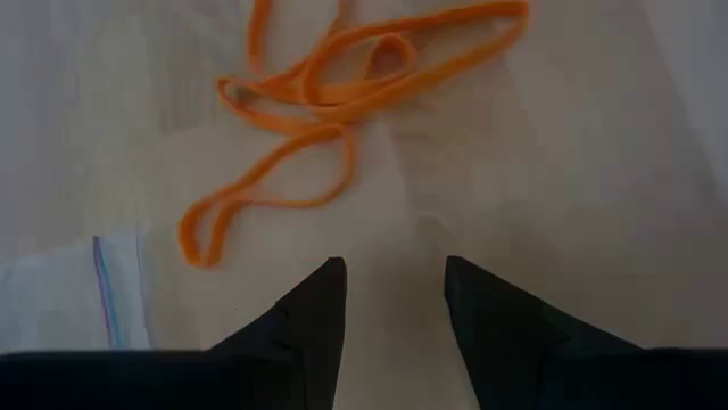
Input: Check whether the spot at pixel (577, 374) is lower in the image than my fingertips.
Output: yes
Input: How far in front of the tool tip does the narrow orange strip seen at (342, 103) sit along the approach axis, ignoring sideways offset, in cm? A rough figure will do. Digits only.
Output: 4
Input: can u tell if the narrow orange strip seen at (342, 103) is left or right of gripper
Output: left
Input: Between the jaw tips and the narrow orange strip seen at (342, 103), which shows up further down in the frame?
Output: the jaw tips
